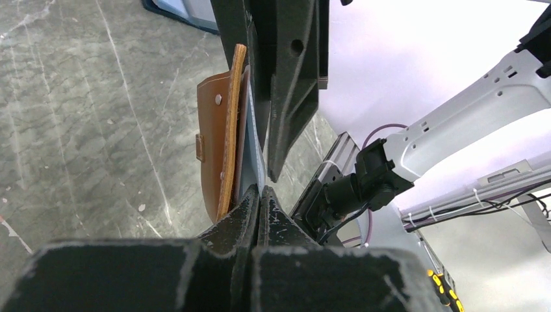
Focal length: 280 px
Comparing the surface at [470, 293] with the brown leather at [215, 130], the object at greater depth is the surface at [470, 293].
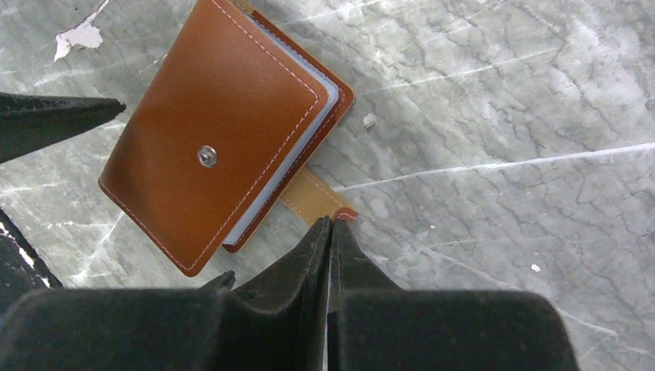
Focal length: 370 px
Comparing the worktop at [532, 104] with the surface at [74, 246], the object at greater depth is the surface at [74, 246].
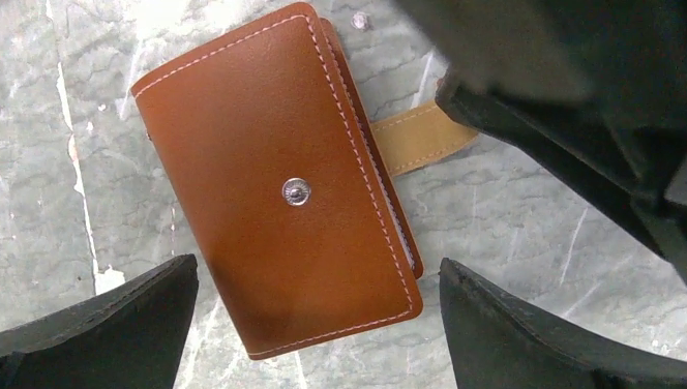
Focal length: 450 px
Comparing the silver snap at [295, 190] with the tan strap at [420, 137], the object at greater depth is the tan strap.
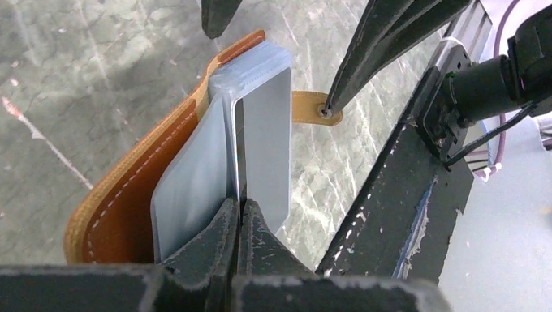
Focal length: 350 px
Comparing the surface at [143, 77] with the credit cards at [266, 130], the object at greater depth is the surface at [143, 77].
